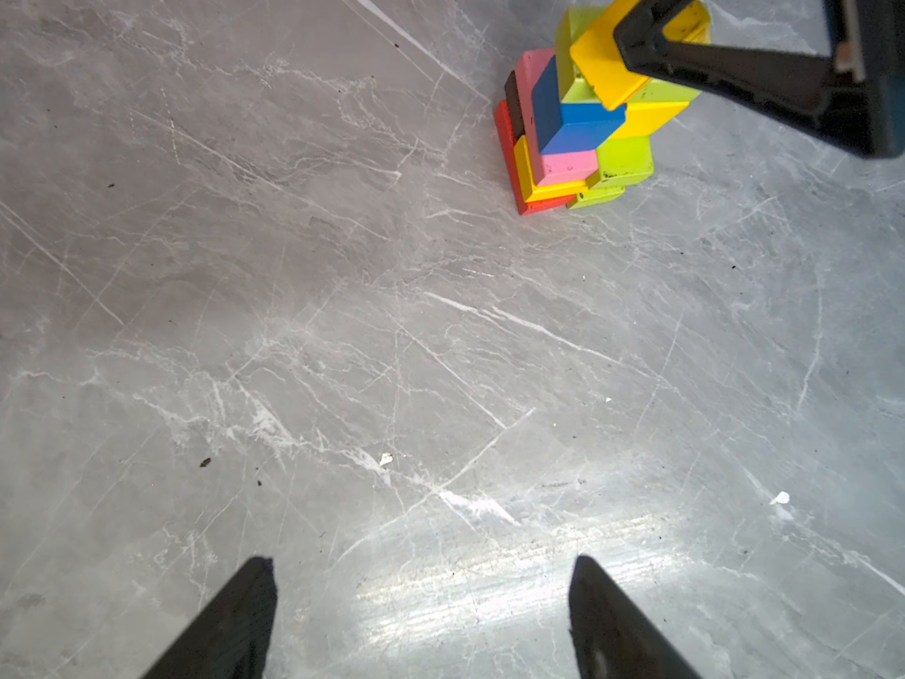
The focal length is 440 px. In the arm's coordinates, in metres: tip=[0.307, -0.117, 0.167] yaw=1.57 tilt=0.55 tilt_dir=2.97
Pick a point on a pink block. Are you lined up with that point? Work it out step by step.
Pink block: pixel (557, 168)
Where the gripper would land: (388, 450)
Gap right in the picture: about 0.082 m
Gap up in the picture: about 0.135 m
Picture right, in the arm's axes = (cos(yaw), sin(yaw)) = (cos(1.57), sin(1.57)) = (0.001, 1.000)
Picture up, in the arm's axes = (-sin(yaw), cos(yaw)) = (-1.000, 0.001)
Move = gap right * picture right + gap up * picture up = 0.082 * (0.001, 1.000) + 0.135 * (-1.000, 0.001) = (-0.135, 0.082) m
Target = tip + move = (0.307, -0.117) + (-0.135, 0.082) = (0.172, -0.035) m
Length of the move = sqrt((-0.135)^2 + 0.082^2) = 0.158 m
Lined up (within 0.02 m)? 0.158 >= 0.02, so no
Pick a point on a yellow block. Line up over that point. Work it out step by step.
Yellow block: pixel (596, 57)
Where the gripper would land: (388, 450)
Gap right in the picture: about 0.075 m
Gap up in the picture: about 0.154 m
Picture right, in the arm's axes = (cos(yaw), sin(yaw)) = (cos(1.57), sin(1.57)) = (0.001, 1.000)
Picture up, in the arm's axes = (-sin(yaw), cos(yaw)) = (-1.000, 0.001)
Move = gap right * picture right + gap up * picture up = 0.075 * (0.001, 1.000) + 0.154 * (-1.000, 0.001) = (-0.154, 0.075) m
Target = tip + move = (0.307, -0.117) + (-0.154, 0.075) = (0.153, -0.042) m
Length of the move = sqrt((-0.154)^2 + 0.075^2) = 0.171 m
Lined up before the move (within 0.02 m)? 0.171 >= 0.02, so no
